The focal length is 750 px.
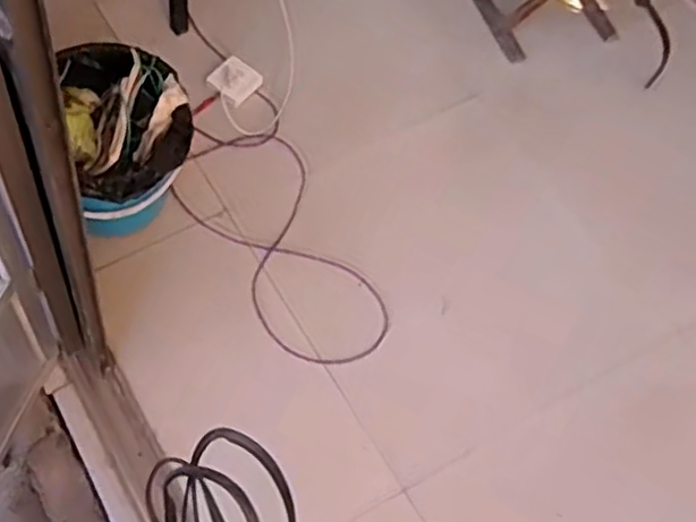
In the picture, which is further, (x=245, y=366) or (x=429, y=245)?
(x=429, y=245)

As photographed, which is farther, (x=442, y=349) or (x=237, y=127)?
(x=237, y=127)

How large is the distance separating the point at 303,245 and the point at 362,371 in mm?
269

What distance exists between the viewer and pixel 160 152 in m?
1.194

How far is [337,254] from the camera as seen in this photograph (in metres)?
1.430

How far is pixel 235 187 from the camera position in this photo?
144.4 cm

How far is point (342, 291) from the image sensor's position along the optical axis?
4.585 ft

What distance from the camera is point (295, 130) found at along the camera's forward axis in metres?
1.523

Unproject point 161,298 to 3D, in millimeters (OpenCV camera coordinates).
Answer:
(-340, 68, 1304)

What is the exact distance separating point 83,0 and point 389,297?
974 millimetres

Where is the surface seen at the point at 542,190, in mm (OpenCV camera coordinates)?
(372, -139, 1618)

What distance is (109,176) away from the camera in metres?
1.143

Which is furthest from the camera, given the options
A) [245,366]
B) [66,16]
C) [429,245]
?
[66,16]

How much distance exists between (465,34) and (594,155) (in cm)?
36.7

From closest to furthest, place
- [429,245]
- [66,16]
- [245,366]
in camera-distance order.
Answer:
[245,366] < [429,245] < [66,16]

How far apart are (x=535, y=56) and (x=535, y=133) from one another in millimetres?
180

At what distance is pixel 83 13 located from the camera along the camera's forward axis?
1.643m

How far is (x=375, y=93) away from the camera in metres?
1.577

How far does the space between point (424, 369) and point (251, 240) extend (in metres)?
0.389

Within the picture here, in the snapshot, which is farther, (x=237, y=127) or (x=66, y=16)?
(x=66, y=16)

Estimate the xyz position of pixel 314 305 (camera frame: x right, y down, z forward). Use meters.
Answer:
(-0.071, 0.082, 1.379)

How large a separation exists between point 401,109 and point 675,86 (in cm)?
57.9

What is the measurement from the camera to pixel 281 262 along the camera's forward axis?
1.402 m
